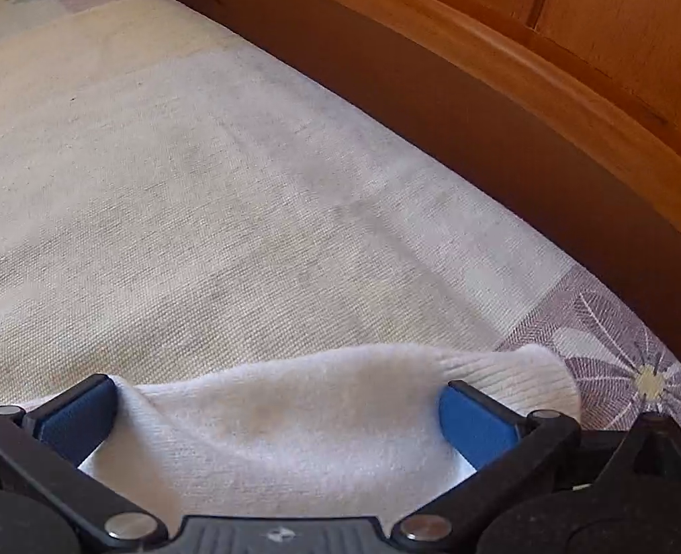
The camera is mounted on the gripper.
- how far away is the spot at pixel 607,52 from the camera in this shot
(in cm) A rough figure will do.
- 17 centimetres
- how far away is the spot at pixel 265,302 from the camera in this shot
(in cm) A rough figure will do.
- 17 centimetres
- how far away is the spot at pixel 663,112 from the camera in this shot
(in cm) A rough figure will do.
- 17 centimetres
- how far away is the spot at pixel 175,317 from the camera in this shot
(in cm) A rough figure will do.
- 16 centimetres
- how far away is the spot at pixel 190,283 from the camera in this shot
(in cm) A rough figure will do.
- 17 centimetres
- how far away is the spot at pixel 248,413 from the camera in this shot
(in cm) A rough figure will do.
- 14 centimetres
